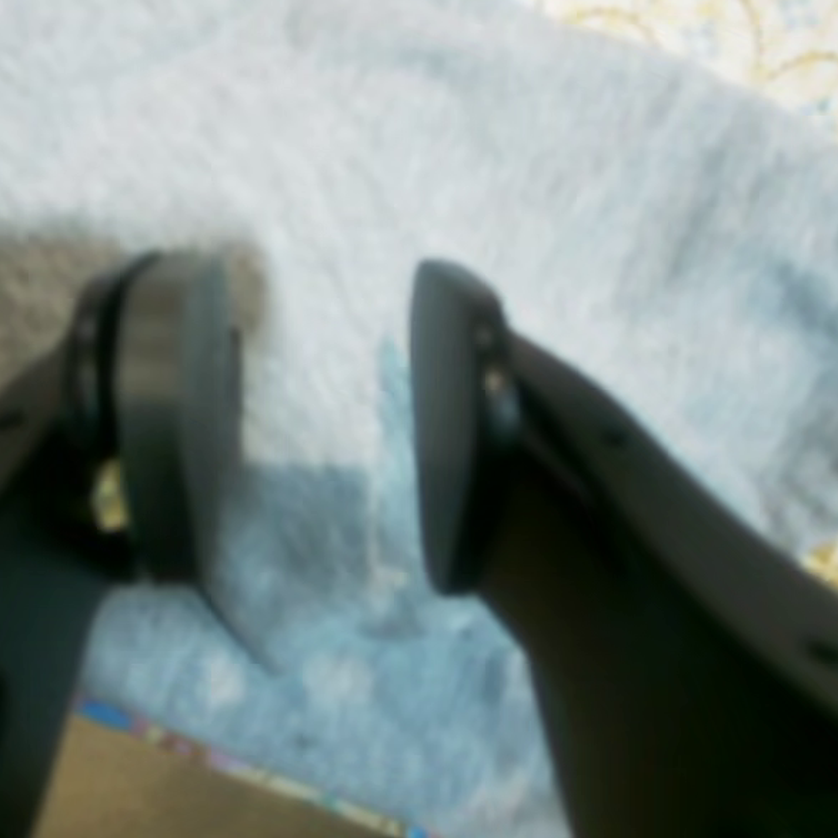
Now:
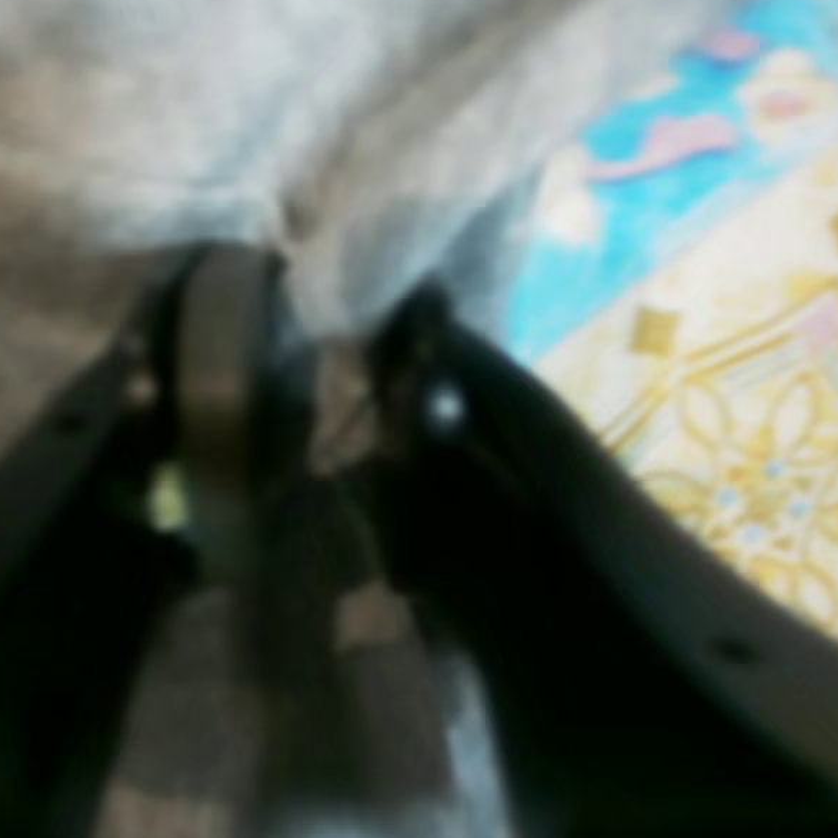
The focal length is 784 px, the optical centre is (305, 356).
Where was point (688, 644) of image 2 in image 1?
on the gripper
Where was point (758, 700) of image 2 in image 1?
on the gripper
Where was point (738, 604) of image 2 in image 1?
on the gripper
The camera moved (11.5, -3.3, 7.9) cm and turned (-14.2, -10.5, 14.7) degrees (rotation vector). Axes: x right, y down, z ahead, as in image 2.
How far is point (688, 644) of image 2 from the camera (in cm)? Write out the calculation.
Same point in image 1: it moves with the camera, so can't triangulate
Estimated depth ≈ 5.6 cm
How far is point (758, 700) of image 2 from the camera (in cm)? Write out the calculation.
Same point in image 1: it moves with the camera, so can't triangulate
Estimated depth ≈ 5.1 cm
